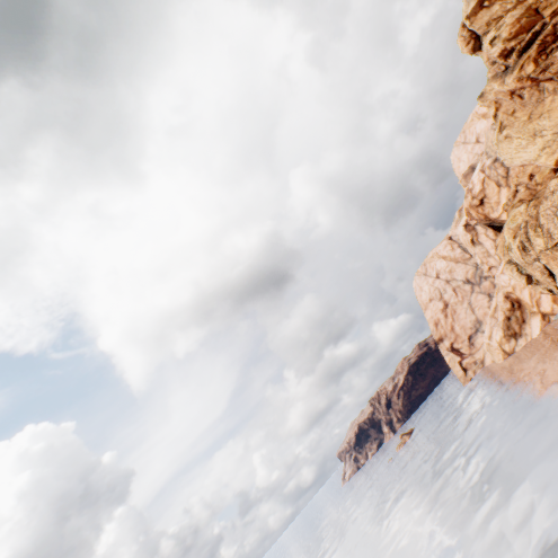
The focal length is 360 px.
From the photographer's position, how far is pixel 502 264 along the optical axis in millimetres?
76157

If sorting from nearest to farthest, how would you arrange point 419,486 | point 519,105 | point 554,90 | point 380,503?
point 554,90 → point 519,105 → point 419,486 → point 380,503

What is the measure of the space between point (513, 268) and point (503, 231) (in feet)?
27.8

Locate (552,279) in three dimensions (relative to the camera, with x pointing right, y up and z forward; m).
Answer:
(40.29, 0.55, 55.33)

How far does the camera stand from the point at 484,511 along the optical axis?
3510 centimetres

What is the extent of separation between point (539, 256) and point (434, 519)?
3793 centimetres

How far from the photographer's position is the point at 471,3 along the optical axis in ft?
120

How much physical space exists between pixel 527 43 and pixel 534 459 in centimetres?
4271

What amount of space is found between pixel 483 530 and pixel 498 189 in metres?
61.5

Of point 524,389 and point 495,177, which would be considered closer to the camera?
point 524,389

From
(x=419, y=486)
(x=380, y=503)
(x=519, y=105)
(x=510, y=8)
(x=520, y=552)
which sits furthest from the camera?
(x=380, y=503)

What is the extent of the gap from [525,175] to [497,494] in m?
50.6

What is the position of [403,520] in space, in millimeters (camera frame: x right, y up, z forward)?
(17299, -33424, 55270)

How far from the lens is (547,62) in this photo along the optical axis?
40310 millimetres

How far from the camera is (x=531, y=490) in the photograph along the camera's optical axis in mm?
30551

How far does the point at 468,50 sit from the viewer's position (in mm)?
44364

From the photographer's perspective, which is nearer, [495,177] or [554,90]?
[554,90]

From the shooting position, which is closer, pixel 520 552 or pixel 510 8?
pixel 520 552

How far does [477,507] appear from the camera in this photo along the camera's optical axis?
36.7 m

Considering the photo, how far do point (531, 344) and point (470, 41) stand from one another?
163 ft

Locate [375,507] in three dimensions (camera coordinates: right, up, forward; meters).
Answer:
(19.28, -45.30, 78.52)

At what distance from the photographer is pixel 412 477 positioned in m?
70.3

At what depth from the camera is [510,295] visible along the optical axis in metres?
72.4
